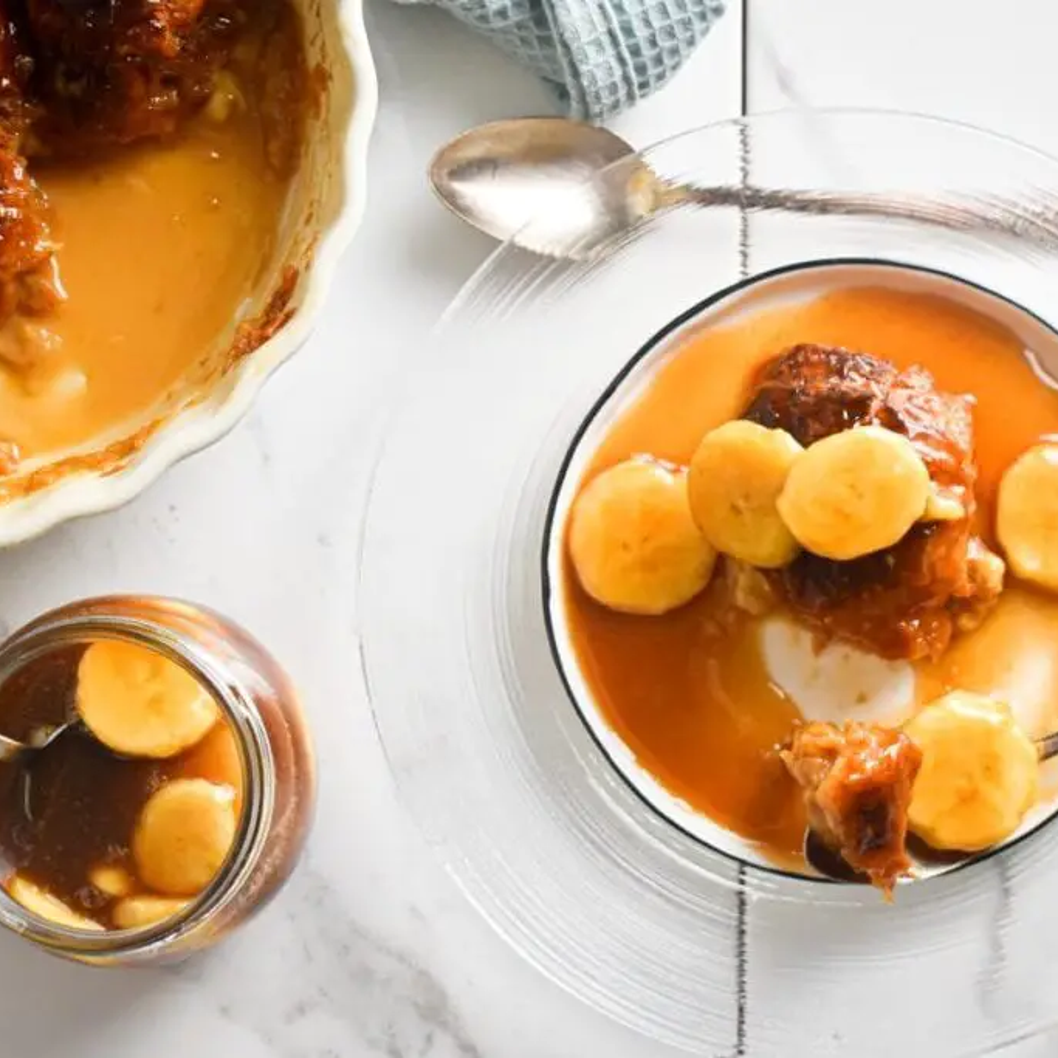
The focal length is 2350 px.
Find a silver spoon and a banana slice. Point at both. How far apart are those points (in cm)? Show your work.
Silver spoon: at (595, 212), depth ≈ 51.4 cm
Banana slice: at (854, 491), depth ≈ 48.6 cm
Offset across the image ≈ 8.2 cm
Depth offset = 51.4 - 48.6 = 2.8 cm
Straight-line distance = √(offset across the image² + depth offset²) = √(8.2² + 2.8²) = 8.7 cm
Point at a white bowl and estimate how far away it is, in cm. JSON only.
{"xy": [840, 660], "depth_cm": 51.2}
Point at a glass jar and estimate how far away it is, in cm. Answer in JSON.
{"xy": [256, 747], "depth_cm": 48.0}
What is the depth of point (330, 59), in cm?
48.9
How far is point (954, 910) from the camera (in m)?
0.507
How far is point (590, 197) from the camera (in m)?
0.513
